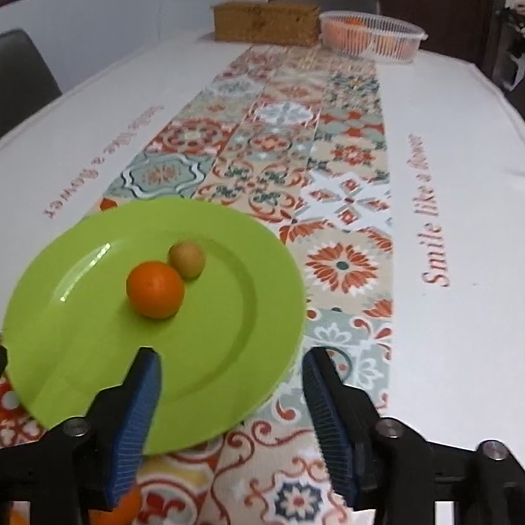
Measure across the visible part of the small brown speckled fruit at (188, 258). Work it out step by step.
Actual span ≈ 2.9 cm
Edges: (174, 243), (200, 272)
Span in the image = √((200 - 174)² + (272 - 243)²) = 39 px
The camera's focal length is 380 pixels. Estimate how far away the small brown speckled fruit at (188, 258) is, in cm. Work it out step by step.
Distance from the camera = focal length × actual span / span in the image = 380 × 2.9 / 39 = 28.3 cm
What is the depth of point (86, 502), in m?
0.061
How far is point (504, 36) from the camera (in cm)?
135.0
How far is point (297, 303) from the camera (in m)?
0.241
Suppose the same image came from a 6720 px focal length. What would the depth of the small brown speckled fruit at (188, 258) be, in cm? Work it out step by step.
Distance from the camera = focal length × actual span / span in the image = 6720 × 2.9 / 39 = 499.7 cm
